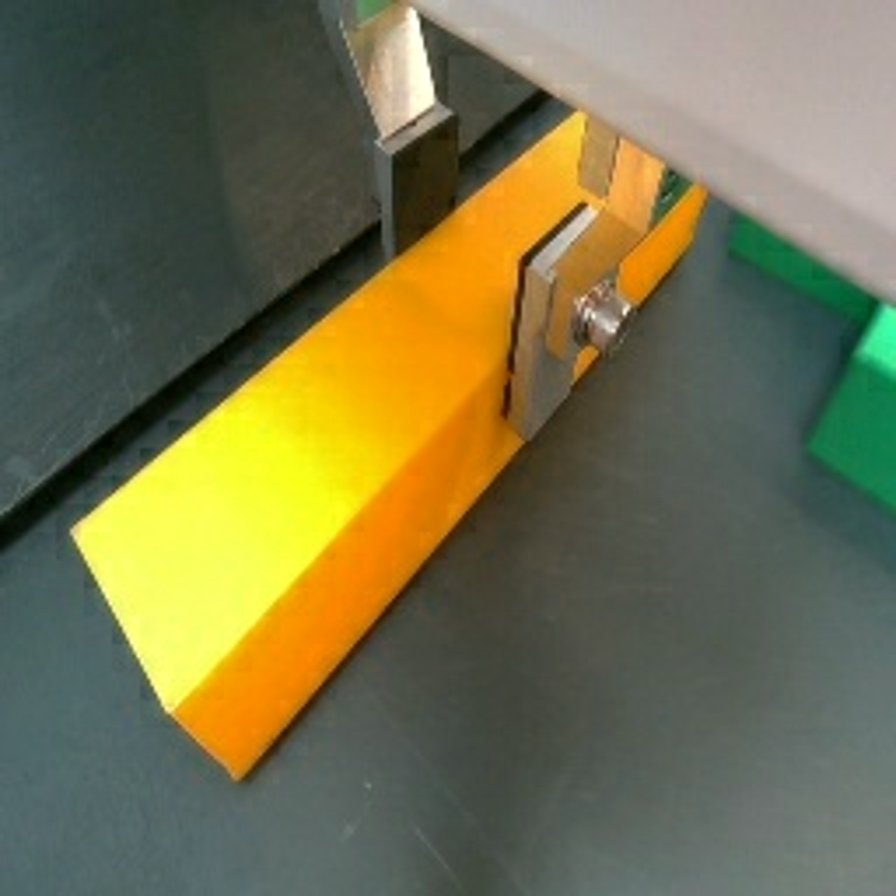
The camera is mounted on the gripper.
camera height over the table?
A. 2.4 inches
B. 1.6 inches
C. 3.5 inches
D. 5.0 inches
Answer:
D
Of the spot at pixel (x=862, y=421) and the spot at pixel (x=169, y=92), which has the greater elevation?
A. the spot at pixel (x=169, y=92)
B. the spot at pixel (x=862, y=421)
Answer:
A
